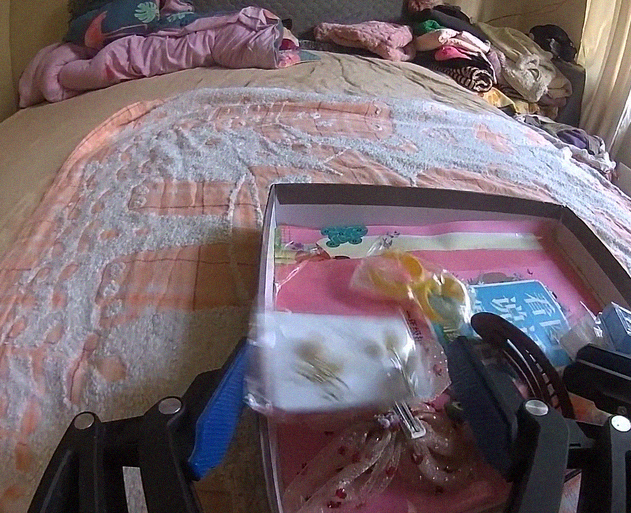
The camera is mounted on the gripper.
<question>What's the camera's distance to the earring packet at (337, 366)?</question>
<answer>~0.102 m</answer>
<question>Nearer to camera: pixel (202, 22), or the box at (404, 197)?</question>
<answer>the box at (404, 197)</answer>
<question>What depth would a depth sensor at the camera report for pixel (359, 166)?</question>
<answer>~0.345 m</answer>
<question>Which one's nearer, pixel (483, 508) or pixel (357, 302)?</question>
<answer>pixel (483, 508)</answer>
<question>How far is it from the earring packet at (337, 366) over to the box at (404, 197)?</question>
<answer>~0.183 m</answer>
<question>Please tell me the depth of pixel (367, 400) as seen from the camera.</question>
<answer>~0.096 m</answer>
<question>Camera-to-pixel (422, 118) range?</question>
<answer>~0.533 m</answer>
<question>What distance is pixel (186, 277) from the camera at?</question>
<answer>~0.206 m</answer>
